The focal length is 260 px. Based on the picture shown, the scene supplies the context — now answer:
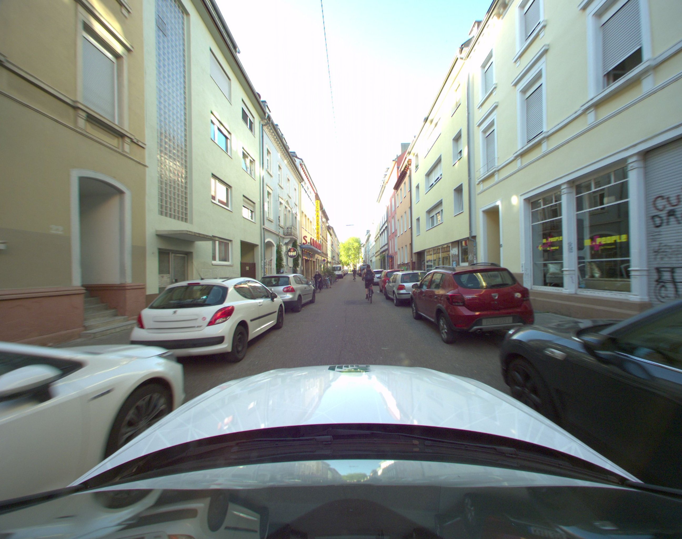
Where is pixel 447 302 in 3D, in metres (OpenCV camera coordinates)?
(2.05, 0.69, 5.14)

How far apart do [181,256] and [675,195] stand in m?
13.3

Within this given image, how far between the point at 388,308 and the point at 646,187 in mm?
7265

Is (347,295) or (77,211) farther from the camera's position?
(347,295)

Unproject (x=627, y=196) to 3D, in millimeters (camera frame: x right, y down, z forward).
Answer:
(5953, -1491, 5402)

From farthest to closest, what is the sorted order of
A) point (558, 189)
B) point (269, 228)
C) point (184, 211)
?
point (269, 228)
point (184, 211)
point (558, 189)

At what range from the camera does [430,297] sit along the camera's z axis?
619 centimetres

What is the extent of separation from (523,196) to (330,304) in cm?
830

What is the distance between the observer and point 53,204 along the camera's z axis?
5.27m

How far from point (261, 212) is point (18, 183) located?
12.8m

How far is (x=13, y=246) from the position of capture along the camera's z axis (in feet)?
15.3

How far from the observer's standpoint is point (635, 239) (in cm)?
529

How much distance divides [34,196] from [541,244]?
1315cm

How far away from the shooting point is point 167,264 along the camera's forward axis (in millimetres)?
8782

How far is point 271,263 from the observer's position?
20.5 m

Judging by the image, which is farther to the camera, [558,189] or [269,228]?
[269,228]

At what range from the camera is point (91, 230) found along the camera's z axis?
6956 mm

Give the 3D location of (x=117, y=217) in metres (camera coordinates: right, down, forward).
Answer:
(-6.21, -1.35, 6.94)

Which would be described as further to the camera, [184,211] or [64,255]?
[184,211]

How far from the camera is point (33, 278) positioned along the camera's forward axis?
16.1ft

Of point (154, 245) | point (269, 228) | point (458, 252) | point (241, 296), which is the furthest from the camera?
point (269, 228)

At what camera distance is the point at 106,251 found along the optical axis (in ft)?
22.8

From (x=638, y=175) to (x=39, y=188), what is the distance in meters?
12.1
